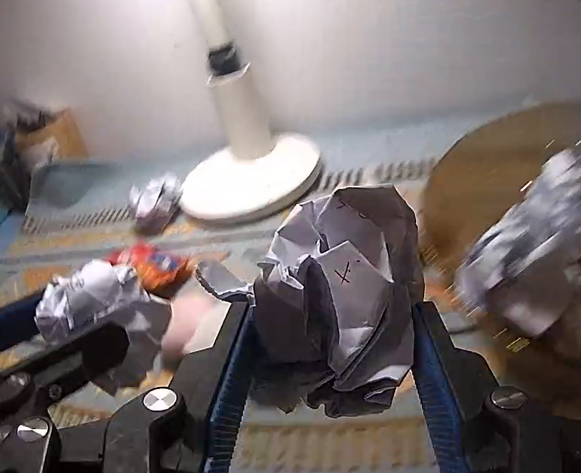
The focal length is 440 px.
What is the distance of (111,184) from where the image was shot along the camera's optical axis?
1.886ft

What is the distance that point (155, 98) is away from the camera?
0.538m

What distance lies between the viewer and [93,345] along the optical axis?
169 mm

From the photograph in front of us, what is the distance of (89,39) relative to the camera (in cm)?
50.1

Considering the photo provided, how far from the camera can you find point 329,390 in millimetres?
114

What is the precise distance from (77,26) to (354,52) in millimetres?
366

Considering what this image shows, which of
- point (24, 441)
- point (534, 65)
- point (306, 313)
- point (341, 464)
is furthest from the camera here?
point (534, 65)

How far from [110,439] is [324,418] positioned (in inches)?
7.51

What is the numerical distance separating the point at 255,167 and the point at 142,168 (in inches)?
8.28

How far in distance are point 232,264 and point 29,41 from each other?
0.467 m

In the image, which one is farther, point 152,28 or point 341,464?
point 152,28

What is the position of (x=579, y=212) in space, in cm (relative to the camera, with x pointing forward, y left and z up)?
(18.2, -14.0, 1.0)

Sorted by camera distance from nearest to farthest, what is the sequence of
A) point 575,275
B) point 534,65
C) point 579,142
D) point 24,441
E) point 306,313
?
1. point 24,441
2. point 306,313
3. point 575,275
4. point 579,142
5. point 534,65

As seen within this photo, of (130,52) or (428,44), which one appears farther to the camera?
(130,52)

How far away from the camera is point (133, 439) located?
0.067 meters

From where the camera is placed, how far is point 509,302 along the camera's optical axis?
0.592 ft

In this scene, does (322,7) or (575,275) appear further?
(322,7)

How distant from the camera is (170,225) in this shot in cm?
45.3

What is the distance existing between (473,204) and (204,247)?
0.240 meters

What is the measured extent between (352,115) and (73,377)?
435 mm

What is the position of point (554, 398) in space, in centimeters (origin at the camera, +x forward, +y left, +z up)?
(19.7, -14.0, -9.1)

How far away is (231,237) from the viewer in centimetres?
40.6

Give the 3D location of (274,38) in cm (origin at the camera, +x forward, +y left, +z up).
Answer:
(46.7, 2.2, 22.3)
